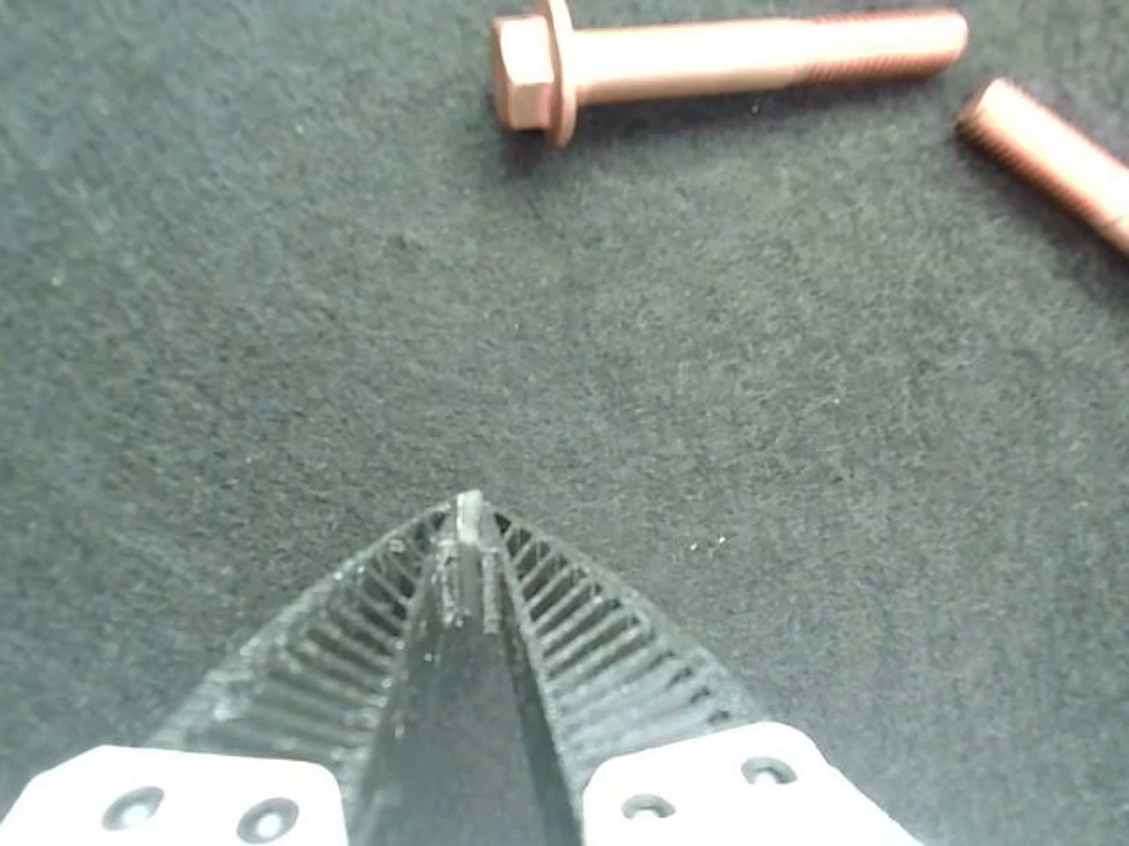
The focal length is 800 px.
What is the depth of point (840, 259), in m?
0.133
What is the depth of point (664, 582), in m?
0.133
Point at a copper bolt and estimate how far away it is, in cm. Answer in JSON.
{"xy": [1006, 118], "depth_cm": 13.1}
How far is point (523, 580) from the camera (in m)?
0.106
